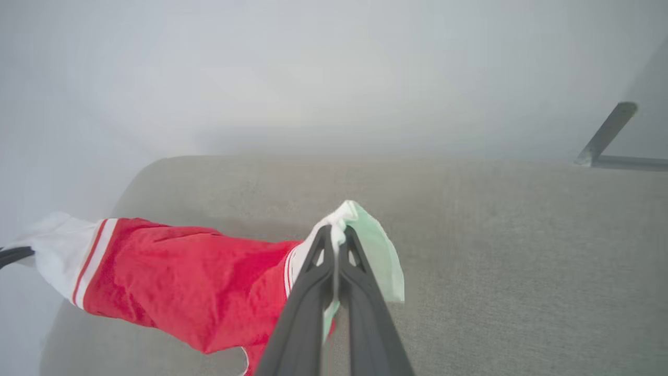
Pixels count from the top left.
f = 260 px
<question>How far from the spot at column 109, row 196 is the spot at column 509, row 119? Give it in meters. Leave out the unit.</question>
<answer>1.217</answer>
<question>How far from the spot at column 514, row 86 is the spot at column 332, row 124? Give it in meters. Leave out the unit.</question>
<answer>0.339</answer>
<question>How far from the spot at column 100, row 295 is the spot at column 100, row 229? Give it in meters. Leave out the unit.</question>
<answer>0.071</answer>
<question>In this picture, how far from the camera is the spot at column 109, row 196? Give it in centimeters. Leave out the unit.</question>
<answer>91.1</answer>
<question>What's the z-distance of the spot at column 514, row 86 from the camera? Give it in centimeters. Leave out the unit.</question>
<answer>39.3</answer>
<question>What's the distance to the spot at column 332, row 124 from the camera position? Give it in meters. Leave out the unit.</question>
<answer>0.579</answer>
